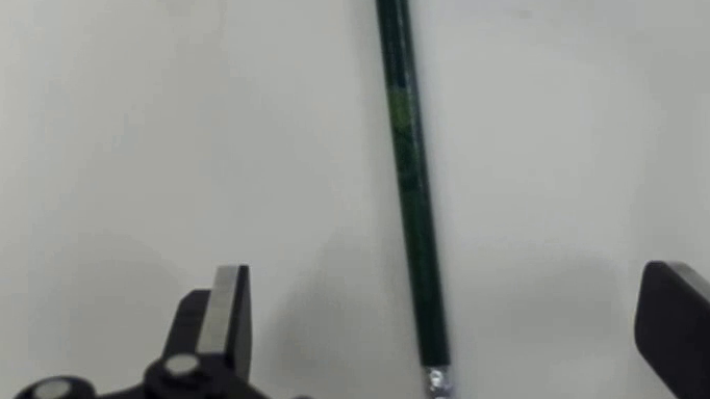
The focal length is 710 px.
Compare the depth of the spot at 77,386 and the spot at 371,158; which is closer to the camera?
The closer one is the spot at 77,386.
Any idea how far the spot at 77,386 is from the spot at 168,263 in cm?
Somewhere around 7.1 cm.
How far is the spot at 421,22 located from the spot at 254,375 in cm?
Straight line: 9.6 cm.
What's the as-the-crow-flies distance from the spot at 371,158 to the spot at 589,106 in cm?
Around 5.0 cm.
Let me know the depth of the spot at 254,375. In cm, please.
Close to 18.0 cm.
